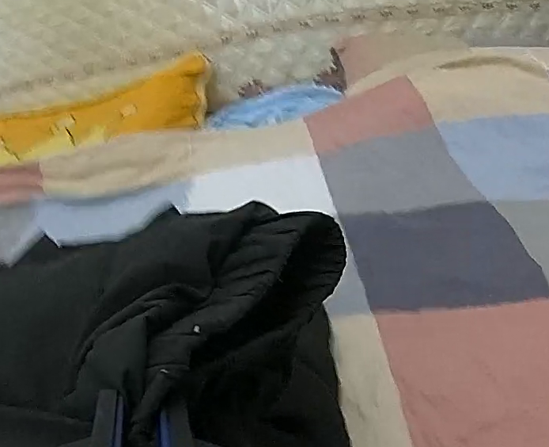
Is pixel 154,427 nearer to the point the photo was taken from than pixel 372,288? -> Yes.
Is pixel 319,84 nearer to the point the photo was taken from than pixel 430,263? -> No.
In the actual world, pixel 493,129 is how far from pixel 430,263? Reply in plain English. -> Just about 0.275 metres.
